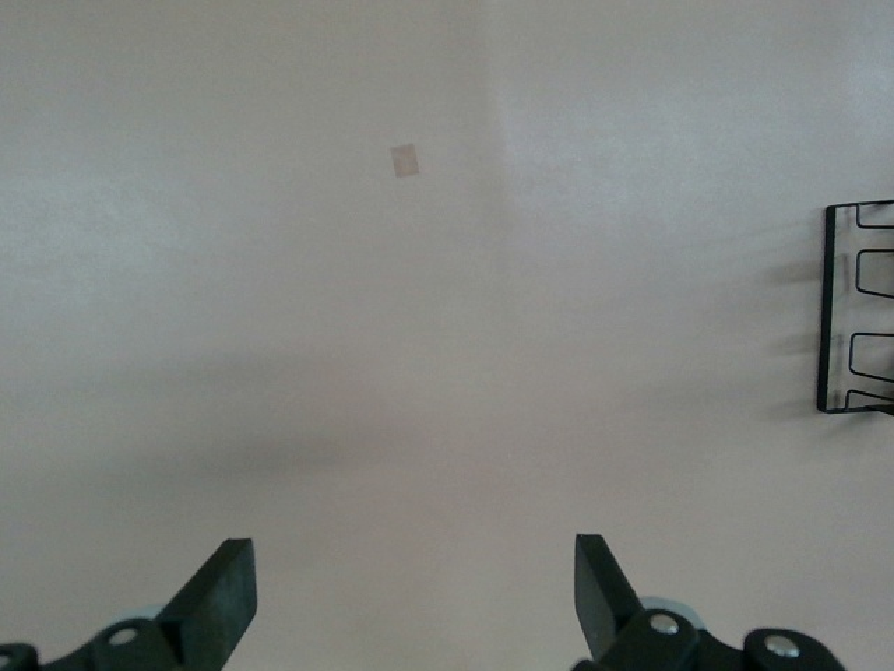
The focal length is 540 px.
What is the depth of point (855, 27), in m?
0.538
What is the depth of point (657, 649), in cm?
9.7
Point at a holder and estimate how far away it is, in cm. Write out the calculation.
Position in the image: (855, 308)
Edge pixels: (854, 203), (854, 411)
Apparent size = 411 - 203 = 208 px
True size ≈ 22.9 cm
Depth = focal length × true size / apparent size = 540 × 22.9 / 208 = 59.5 cm
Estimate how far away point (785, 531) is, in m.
0.625
